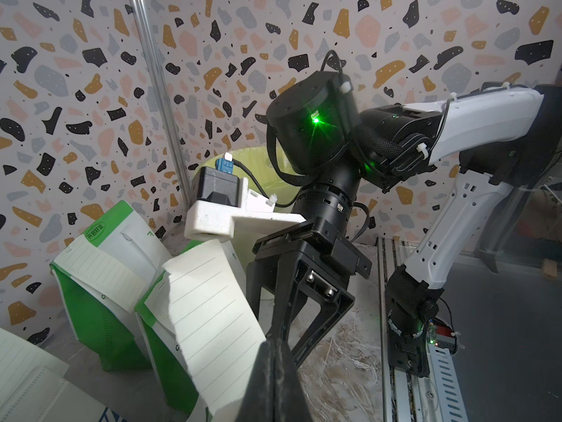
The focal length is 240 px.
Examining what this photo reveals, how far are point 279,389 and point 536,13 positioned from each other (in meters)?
0.771

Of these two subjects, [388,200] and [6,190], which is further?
[388,200]

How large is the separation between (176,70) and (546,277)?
1192 millimetres

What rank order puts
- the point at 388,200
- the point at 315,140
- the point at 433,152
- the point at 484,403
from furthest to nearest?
the point at 388,200, the point at 484,403, the point at 433,152, the point at 315,140

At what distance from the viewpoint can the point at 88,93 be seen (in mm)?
583

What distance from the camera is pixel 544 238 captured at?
26.01 inches

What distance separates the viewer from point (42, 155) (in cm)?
50.8

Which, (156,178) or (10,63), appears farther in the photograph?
(156,178)

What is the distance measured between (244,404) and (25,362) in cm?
40.9

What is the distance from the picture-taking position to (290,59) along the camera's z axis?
650 millimetres

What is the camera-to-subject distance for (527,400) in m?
0.413

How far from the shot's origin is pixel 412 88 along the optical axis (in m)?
0.602

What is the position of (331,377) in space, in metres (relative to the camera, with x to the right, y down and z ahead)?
(0.097, 0.301, 0.447)

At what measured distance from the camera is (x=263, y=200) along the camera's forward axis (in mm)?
181

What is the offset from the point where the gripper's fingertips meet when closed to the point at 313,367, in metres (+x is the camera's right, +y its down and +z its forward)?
(0.067, 0.239, 0.370)

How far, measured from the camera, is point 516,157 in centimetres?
33.3

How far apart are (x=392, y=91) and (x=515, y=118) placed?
1.184ft

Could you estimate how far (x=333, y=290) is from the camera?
179 mm

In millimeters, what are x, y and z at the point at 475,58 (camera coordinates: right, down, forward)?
(430, -314, 544)

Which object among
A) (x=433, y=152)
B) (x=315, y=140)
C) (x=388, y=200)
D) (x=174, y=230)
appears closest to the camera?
(x=315, y=140)

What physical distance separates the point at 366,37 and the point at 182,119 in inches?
23.54

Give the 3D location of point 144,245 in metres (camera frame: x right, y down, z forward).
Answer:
(-0.295, 0.071, 0.501)

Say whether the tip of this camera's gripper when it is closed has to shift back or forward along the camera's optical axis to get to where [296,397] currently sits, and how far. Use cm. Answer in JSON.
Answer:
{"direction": "back", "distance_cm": 2.9}

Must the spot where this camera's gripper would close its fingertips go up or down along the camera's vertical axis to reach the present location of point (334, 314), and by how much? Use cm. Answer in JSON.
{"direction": "down", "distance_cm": 2.1}

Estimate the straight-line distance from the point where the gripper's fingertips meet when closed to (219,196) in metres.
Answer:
0.098

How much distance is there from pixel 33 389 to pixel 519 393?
0.708 metres

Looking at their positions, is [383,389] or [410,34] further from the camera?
[410,34]
